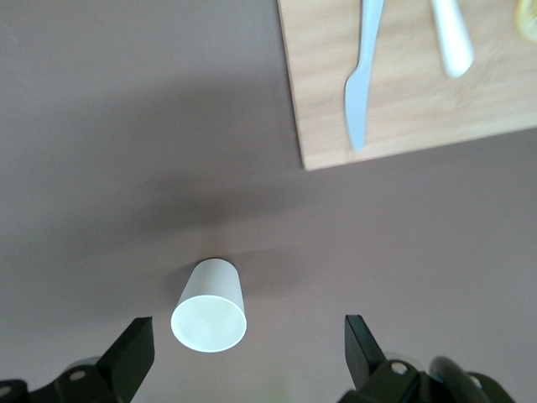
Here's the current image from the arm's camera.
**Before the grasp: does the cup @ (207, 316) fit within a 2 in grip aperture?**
No

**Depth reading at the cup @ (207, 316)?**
13.6 in

